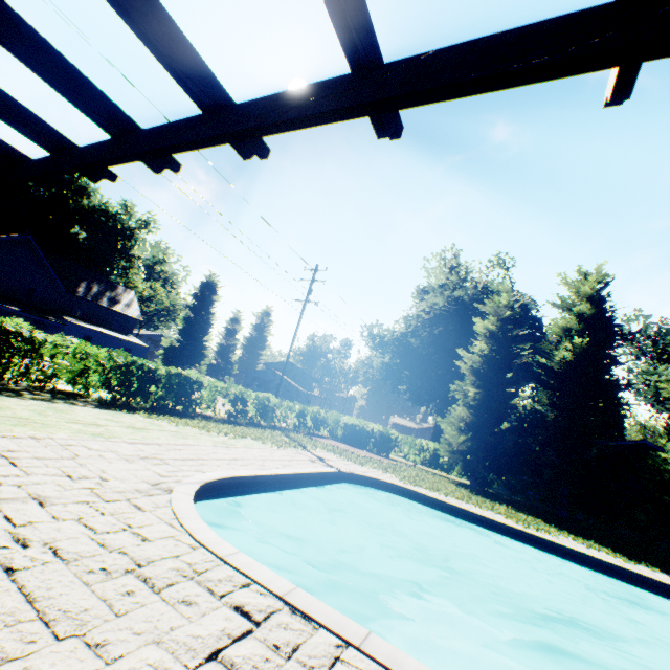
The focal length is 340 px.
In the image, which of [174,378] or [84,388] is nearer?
[84,388]

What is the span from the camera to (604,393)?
55.5ft

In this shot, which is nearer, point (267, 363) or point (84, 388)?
point (84, 388)

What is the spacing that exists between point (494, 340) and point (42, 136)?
21770mm

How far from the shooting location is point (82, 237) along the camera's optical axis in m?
46.7

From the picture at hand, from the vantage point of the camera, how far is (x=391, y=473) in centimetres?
1503

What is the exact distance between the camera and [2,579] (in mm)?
2541

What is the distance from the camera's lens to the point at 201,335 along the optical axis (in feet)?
155

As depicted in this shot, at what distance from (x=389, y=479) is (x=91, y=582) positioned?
1171cm

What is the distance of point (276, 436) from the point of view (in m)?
16.0

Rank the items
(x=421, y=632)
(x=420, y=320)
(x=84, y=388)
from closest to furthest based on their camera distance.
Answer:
1. (x=421, y=632)
2. (x=84, y=388)
3. (x=420, y=320)

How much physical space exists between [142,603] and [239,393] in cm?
1544

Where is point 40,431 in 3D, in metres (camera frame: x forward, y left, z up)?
(6.44, 5.66, -1.86)

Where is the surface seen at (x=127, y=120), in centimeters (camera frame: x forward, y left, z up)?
(199, 124, 127)

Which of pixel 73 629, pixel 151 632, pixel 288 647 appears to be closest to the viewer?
pixel 73 629

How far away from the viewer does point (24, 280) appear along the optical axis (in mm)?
37438

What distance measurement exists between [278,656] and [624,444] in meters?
29.8

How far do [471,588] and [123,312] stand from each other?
167ft

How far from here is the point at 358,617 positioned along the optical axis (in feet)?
28.5

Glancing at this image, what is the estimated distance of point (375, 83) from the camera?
1136 mm

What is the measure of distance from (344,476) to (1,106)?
12029 mm

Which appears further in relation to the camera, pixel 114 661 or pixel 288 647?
pixel 288 647

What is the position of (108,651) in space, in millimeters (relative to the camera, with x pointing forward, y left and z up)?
(2193, 1484, -2073)
